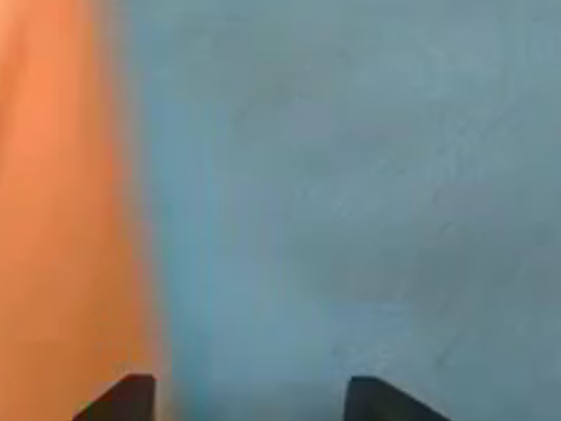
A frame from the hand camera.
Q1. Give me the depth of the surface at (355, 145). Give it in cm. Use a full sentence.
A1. The distance from the camera to the surface at (355, 145) is 12.9 cm.

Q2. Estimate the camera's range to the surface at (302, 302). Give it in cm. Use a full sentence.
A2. Measured from the camera, the surface at (302, 302) is 12.6 cm away.

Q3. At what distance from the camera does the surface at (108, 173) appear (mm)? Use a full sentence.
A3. The estimated depth of the surface at (108, 173) from the camera is 135 mm.

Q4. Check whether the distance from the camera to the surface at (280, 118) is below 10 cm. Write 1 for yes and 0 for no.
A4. 0

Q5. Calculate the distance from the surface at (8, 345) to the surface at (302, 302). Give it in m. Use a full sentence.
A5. Taking depth into account, the surface at (8, 345) and the surface at (302, 302) are 0.051 m apart.

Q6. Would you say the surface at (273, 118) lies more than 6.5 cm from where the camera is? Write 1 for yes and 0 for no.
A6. 1

